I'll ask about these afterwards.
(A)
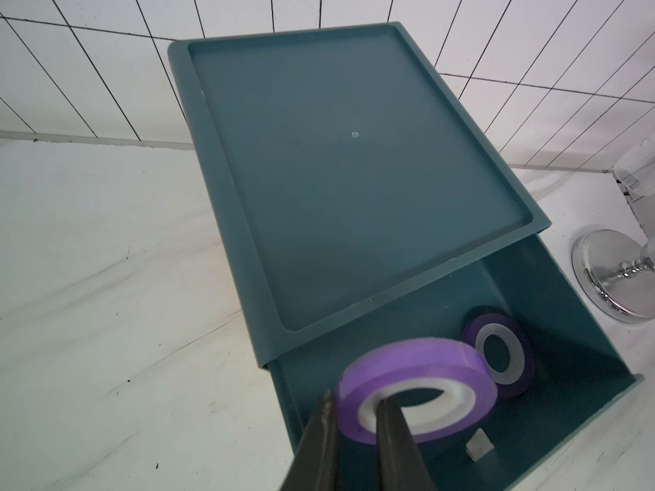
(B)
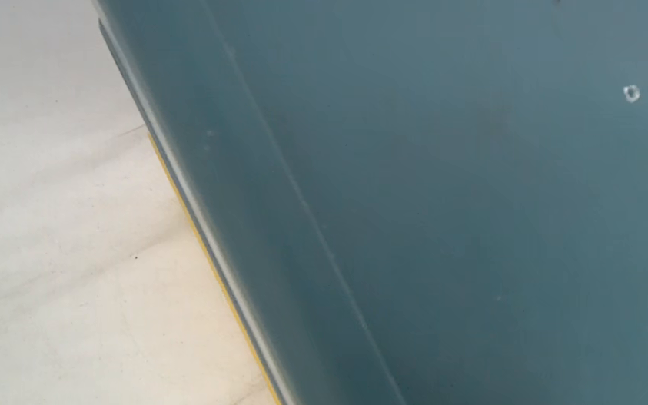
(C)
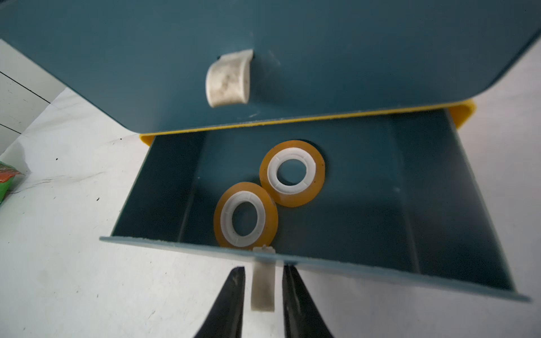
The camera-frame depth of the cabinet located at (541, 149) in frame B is 3.9 inches.
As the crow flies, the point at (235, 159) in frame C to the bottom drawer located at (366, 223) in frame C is 4.8 inches.
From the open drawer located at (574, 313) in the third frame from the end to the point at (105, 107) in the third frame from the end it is 21.9 inches.
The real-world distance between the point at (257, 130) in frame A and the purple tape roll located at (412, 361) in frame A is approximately 5.8 inches.
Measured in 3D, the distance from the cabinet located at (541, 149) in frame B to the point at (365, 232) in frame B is 1.6 inches.
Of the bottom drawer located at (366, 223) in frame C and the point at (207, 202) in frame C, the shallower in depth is the bottom drawer located at (366, 223) in frame C.
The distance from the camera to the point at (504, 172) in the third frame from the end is 6.8 inches.
